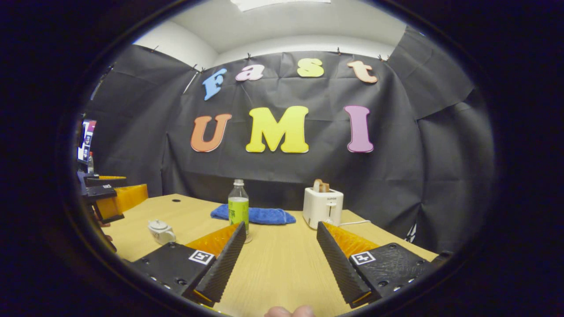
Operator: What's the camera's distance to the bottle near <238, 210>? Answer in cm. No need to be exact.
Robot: Somewhere near 36 centimetres.
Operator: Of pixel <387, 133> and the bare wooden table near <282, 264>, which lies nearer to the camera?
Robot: The bare wooden table near <282, 264> is closer to the camera.
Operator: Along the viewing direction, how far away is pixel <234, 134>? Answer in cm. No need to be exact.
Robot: Estimated at 83 centimetres.
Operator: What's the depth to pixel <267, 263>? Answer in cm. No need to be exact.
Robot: Approximately 25 centimetres.
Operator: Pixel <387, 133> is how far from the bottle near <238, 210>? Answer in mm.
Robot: Looks like 834 millimetres.
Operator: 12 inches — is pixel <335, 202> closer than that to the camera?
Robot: no
